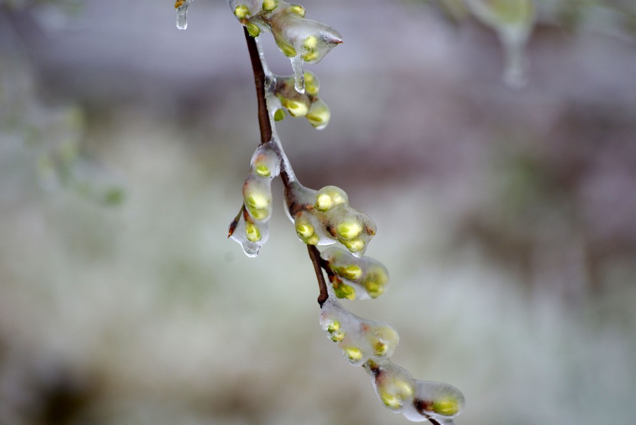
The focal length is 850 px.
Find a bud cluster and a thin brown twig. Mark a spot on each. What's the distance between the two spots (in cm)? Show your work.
Bud cluster: at (257, 200), depth ≈ 14.6 cm
Thin brown twig: at (268, 138), depth ≈ 15.3 cm
Difference in the image plane ≈ 1.1 cm
Depth difference = 15.3 − 14.6 = 0.7 cm
Distance = √(difference in the image plane² + depth difference²) = √(1.1² + 0.7²) = 1.3 cm
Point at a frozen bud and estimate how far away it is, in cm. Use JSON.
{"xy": [391, 384], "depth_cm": 15.4}
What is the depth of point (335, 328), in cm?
15.2
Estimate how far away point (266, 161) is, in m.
0.15
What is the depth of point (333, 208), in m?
0.15
